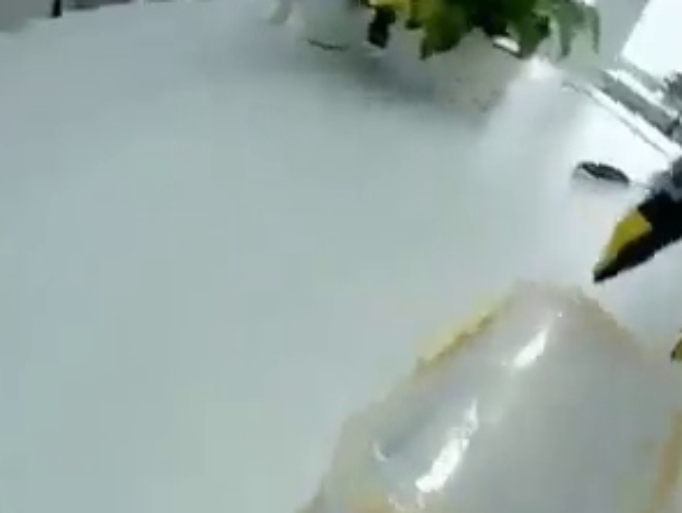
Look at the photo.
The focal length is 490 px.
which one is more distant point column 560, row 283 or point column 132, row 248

Point column 560, row 283

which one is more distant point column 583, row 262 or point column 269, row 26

Point column 269, row 26

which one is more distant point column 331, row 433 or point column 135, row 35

Point column 135, row 35

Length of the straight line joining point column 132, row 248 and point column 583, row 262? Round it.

16 inches

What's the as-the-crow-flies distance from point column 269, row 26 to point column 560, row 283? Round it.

30 inches

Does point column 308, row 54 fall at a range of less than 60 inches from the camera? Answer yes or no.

Yes

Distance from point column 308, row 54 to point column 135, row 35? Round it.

12 inches

